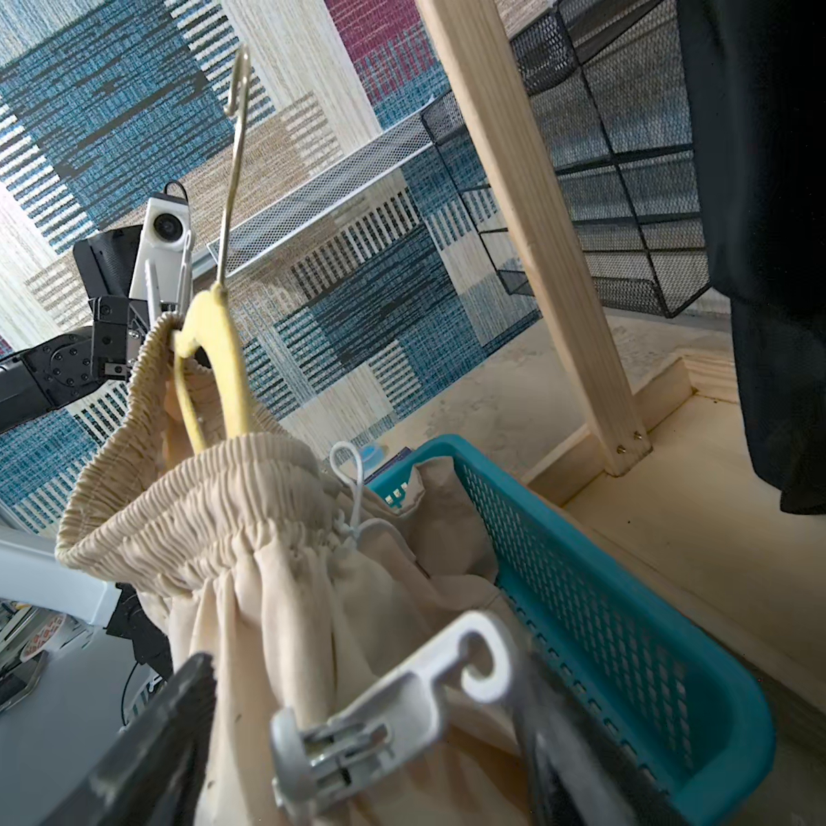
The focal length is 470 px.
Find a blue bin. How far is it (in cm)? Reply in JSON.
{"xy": [677, 701], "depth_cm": 24.8}
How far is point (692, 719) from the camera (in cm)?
24.1
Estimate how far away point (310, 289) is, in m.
0.819
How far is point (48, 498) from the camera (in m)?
0.805
